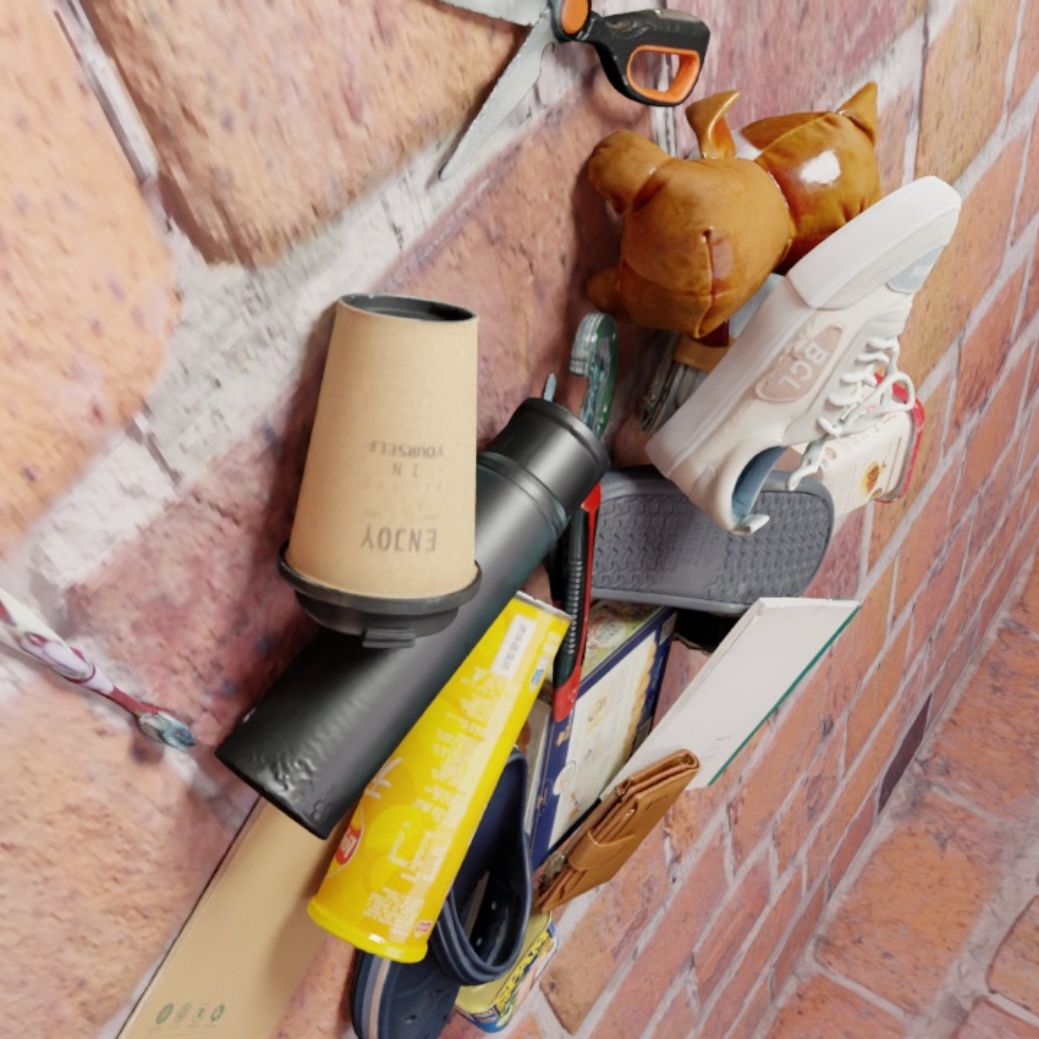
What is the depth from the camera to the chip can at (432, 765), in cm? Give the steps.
Opposite edges: (518, 594), (362, 950)
Physical span parallel to the image plane ≈ 22.1 cm
Apparent span = sqrt((518 - 362)^2 + (950 - 594)^2) = 389 px
Focal length ≈ 1320 px
Distance = focal length * physical span / apparent span = 1320 * 22.1 / 389 = 75.0 cm
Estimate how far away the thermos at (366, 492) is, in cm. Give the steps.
Opposite edges: (380, 295), (377, 647)
Physical span parallel to the image plane ≈ 15.6 cm
Apparent span = sqrt((380 - 377)^2 + (647 - 295)^2) = 352 px
Distance = focal length * physical span / apparent span = 1320 * 15.6 / 352 = 58.5 cm
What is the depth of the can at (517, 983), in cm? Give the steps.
Opposite edges: (555, 925), (464, 1019)
Physical span parallel to the image plane ≈ 10.1 cm
Apparent span = sqrt((555 - 464)^2 + (1019 - 925)^2) = 131 px
Distance = focal length * physical span / apparent span = 1320 * 10.1 / 131 = 101.8 cm
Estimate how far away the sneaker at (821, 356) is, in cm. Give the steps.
Opposite edges: (961, 200), (690, 500)
Physical span parallel to the image plane ≈ 23.1 cm
Apparent span = sqrt((961 - 690)^2 + (500 - 200)^2) = 404 px
Distance = focal length * physical span / apparent span = 1320 * 23.1 / 404 = 75.5 cm
